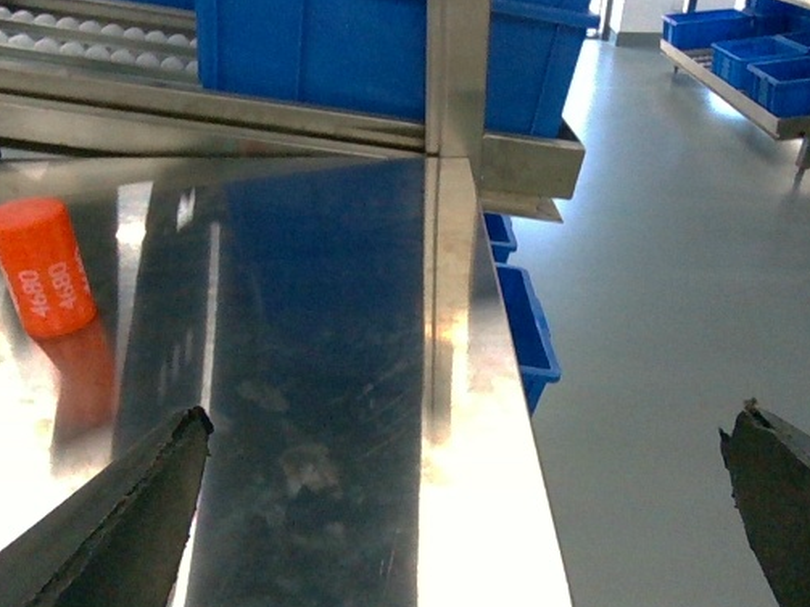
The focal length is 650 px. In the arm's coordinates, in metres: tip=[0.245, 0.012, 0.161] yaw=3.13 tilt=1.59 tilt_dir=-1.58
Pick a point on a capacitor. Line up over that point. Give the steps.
Capacitor: at (41, 266)
Spot straight below the gripper: below the picture
Gap right in the picture ≈ -0.245 m
Gap up in the picture ≈ 0.279 m
Picture right, in the arm's axes = (cos(yaw), sin(yaw)) = (cos(3.13), sin(3.13)) = (-1.000, 0.012)
Picture up, in the arm's axes = (-sin(yaw), cos(yaw)) = (-0.012, -1.000)
Move = gap right × picture right + gap up × picture up = -0.245 × (-1.000, 0.012) + 0.279 × (-0.012, -1.000) = (0.242, -0.282) m
Target = tip + move = (0.245, 0.012) + (0.242, -0.282) = (0.487, -0.270) m
Distance to move = √(0.242² + (-0.282)²) = 0.372 m
Lined up to begin with (within 0.02 m)? 0.372 ≥ 0.02, so no
